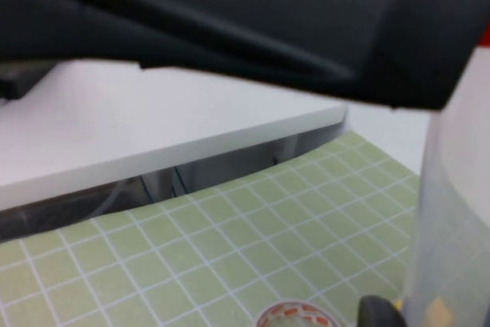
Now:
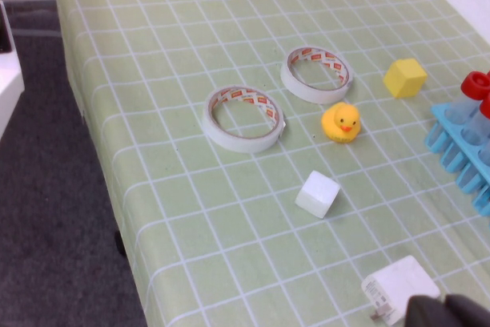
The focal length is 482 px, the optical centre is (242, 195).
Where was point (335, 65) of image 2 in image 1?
[319, 319]
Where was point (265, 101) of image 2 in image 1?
out of view
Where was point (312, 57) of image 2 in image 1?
[286, 312]
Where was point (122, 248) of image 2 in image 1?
out of view
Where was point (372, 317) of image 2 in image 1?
out of view
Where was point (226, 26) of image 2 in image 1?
[164, 292]
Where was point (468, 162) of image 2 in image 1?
out of view
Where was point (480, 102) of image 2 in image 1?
out of view
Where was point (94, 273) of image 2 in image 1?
out of view
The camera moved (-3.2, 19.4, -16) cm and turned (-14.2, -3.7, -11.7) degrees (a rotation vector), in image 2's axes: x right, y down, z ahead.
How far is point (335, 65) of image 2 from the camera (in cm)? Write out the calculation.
Match in image 1: (319, 319)
Lens distortion: small
Corrected for the turn = (319, 319) rotated by (14.2, 3.7, 11.7) degrees = (334, 214)
Disparity in y = 214 - 65 = 149 px
Pixels from centre = 214 - 195 = 19 px
Depth = (focal length * move down - pixels from centre * move ahead) / disparity = (482 * 19.4 - 19 * (-16)) / 149 = (9350.8 - (-304)) / 149 = 9654.8 / 149 = 64.8 cm
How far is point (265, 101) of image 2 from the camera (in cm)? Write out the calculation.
Match in image 1: out of view, so can't triangulate
Depth ≈ 58.8 cm
